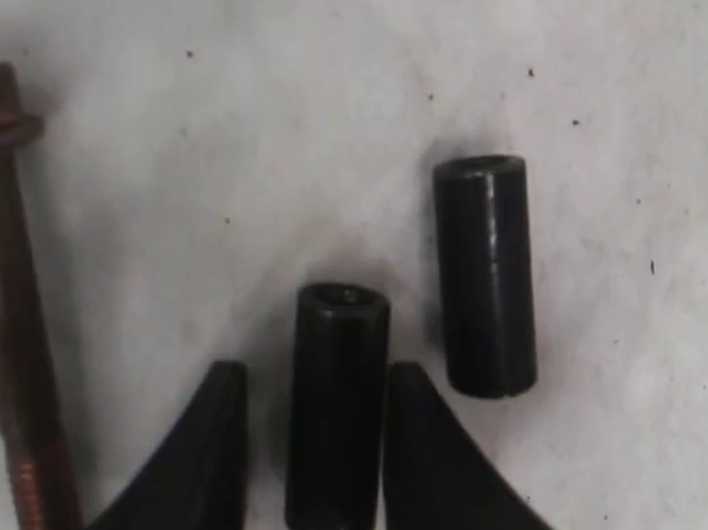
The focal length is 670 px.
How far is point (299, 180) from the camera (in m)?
0.115
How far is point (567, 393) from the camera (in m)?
0.141
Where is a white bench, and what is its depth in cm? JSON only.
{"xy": [278, 10], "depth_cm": 10.5}
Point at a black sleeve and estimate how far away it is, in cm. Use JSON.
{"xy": [340, 419], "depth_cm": 10.1}
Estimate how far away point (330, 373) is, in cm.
10.0
